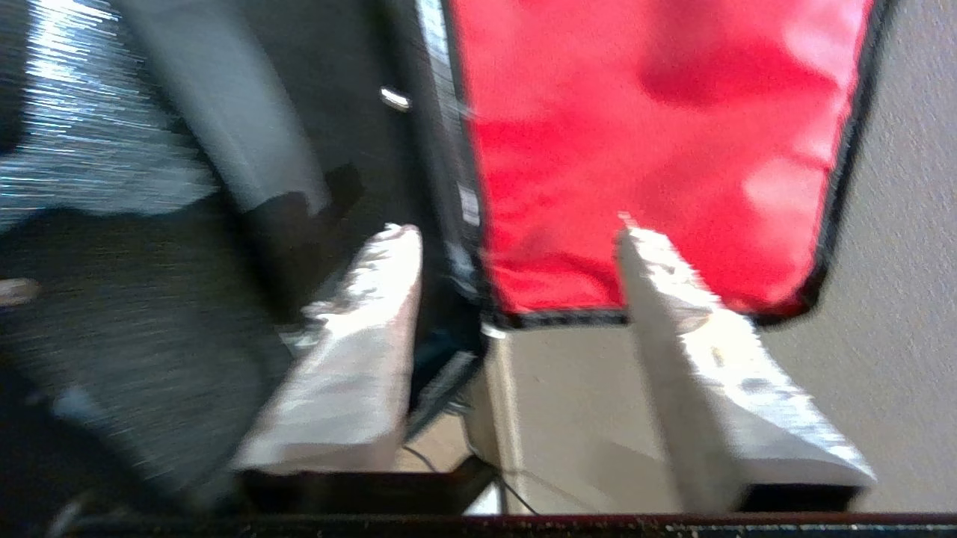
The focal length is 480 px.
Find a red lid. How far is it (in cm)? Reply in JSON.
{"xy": [636, 112], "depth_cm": 25.0}
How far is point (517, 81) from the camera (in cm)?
25.5
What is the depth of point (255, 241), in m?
0.205
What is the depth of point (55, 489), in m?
0.176
